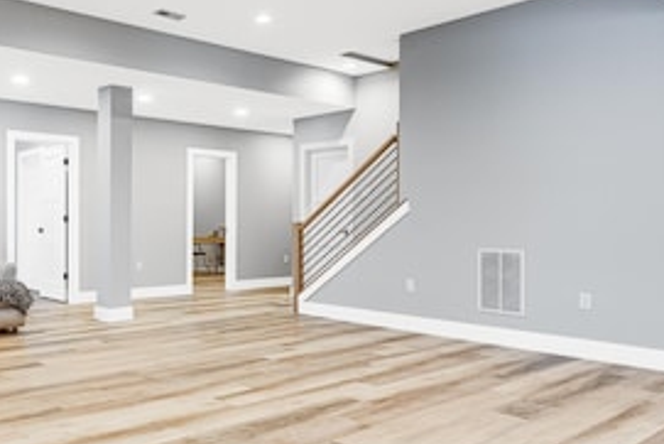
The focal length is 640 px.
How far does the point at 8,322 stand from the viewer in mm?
5193

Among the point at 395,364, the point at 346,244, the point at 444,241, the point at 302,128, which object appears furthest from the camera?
the point at 302,128

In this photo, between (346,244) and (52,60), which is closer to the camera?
(52,60)

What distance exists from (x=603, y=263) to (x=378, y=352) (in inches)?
69.3

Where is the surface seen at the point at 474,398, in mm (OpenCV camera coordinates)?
(758, 1024, 4009)

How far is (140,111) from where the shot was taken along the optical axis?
309 inches

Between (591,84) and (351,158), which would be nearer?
(591,84)

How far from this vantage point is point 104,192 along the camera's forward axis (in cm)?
623

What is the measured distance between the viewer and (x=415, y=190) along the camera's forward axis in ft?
20.8

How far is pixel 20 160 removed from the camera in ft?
25.8

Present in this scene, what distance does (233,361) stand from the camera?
459 centimetres

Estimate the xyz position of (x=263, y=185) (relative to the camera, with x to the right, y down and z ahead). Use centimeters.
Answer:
(-117, -58, 1002)

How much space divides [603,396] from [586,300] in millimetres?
1206

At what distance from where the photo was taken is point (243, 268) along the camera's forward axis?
9.64 meters

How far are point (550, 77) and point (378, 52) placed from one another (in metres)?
2.15

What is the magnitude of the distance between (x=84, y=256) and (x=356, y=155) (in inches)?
148

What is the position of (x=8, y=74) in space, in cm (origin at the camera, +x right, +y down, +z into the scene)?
(-313, -143, 561)

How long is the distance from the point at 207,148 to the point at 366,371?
5.54 meters

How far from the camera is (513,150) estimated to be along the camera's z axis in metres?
5.73

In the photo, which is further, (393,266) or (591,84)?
(393,266)

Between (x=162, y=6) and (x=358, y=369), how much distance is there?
334cm

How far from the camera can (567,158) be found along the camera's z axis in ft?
18.0

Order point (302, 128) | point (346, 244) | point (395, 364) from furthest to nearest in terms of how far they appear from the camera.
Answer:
point (302, 128) > point (346, 244) > point (395, 364)
